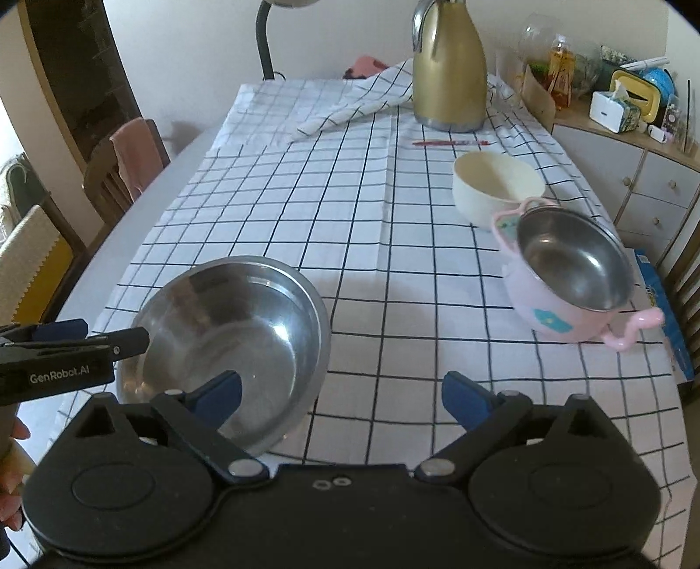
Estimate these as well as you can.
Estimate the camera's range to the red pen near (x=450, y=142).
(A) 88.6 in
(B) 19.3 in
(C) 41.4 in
(B) 19.3 in
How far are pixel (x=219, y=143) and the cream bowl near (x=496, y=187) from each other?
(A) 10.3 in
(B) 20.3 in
(B) 20.3 in
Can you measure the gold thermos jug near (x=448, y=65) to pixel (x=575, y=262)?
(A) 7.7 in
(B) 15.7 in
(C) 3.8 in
(B) 15.7 in
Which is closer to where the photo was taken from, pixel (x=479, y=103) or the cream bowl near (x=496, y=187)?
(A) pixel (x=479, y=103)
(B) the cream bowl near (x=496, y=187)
(B) the cream bowl near (x=496, y=187)
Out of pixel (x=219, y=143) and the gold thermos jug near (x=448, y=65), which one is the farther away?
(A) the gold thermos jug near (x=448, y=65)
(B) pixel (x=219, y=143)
(B) pixel (x=219, y=143)
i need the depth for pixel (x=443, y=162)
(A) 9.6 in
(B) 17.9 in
(B) 17.9 in
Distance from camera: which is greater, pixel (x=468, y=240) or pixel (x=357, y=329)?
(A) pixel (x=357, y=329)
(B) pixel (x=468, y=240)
(B) pixel (x=468, y=240)
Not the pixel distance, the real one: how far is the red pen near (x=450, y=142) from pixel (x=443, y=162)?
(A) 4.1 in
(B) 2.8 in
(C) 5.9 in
(B) 2.8 in
